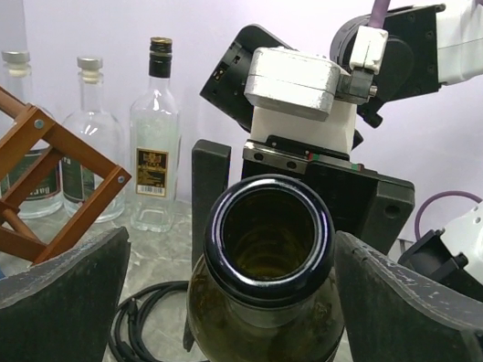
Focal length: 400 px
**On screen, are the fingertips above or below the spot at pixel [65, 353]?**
above

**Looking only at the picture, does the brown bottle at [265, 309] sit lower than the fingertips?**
yes

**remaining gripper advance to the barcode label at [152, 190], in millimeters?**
285 mm

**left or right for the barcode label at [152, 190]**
left

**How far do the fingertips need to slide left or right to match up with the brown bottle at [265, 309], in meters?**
0.011 m right

